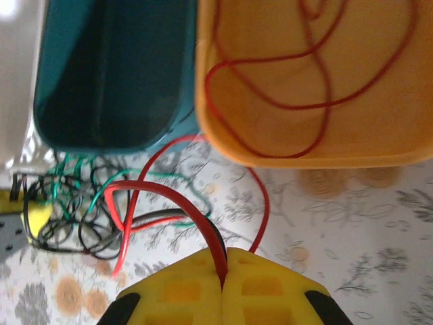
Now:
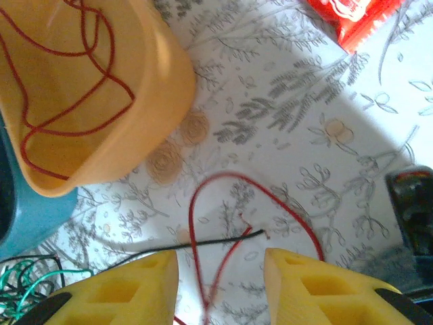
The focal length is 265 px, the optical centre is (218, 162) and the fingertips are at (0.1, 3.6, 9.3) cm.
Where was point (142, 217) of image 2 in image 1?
[261, 206]
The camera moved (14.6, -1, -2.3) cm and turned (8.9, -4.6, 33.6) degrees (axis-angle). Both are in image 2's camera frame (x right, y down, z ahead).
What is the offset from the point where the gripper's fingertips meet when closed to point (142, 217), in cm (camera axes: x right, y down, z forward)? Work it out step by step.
Same point in image 1: (261, 206)
Lens distortion: small
Corrected for the turn = (261, 206) rotated by (-8.9, 4.6, -33.6) degrees = (314, 209)
Parallax in x = 314 − 142 = 172 px
Pixels from centre = 314 − 218 = 96 px
Depth = (focal length × move right − pixels from centre × move ahead) ÷ parallax = (265 × 14.6 − 96 × (-2.3)) ÷ 172 = (3869 − (-220.8)) ÷ 172 = 4089.8 ÷ 172 = 23.8 cm
Right of the camera = (x − centre x) × depth ÷ focal length = (142 − 218) × 23.8 ÷ 265 = -6.8 cm
Down from the camera = (y − centre y) × depth ÷ focal length = (217 − 162) × 23.8 ÷ 265 = 4.9 cm
Offset = (right, down, depth) − fingertips = (-6.8, 4.9, 23.8) − (0.1, 3.6, 9.3) = (-6.9, 1.3, 14.5) cm
Between the fingers? no
